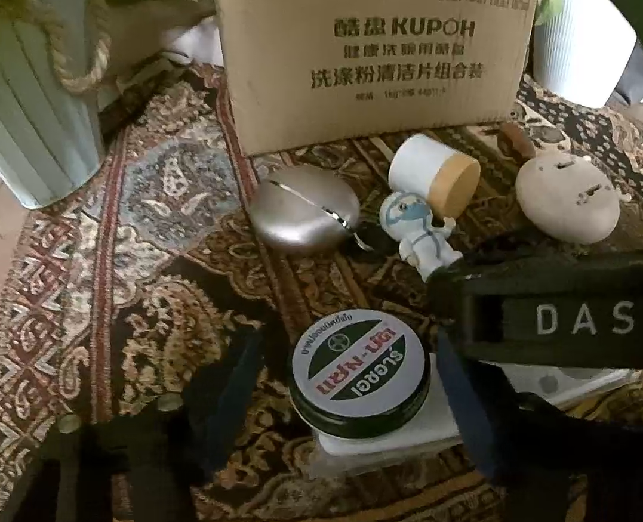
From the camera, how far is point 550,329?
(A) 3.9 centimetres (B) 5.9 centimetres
B

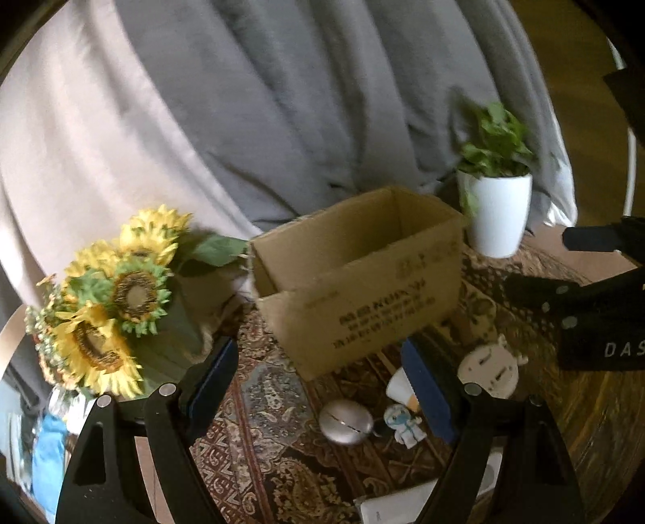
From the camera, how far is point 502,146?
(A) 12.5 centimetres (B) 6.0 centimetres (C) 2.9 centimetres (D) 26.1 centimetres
D

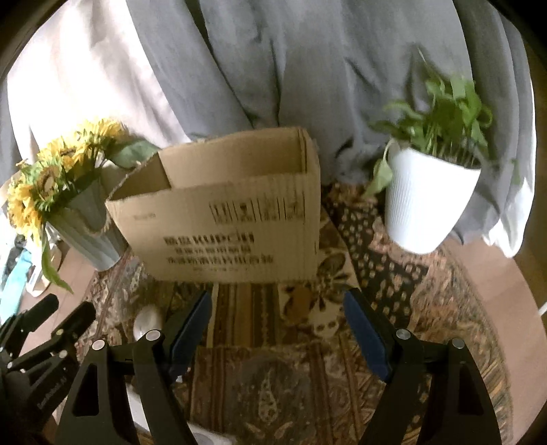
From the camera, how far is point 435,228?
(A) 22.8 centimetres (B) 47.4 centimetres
A

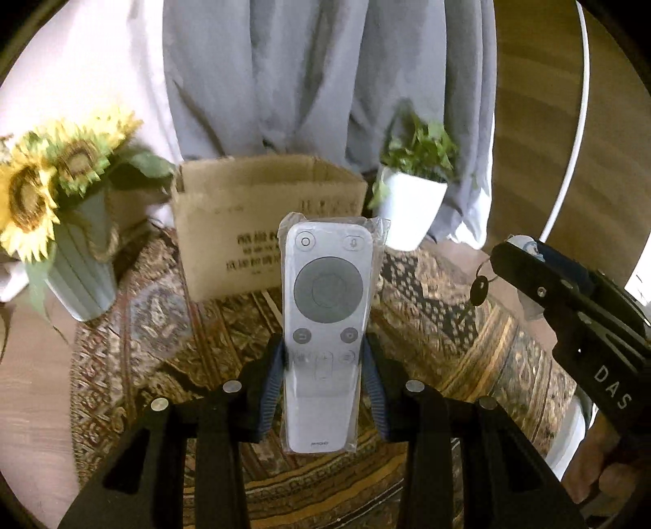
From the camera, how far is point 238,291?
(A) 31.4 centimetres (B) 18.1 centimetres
A

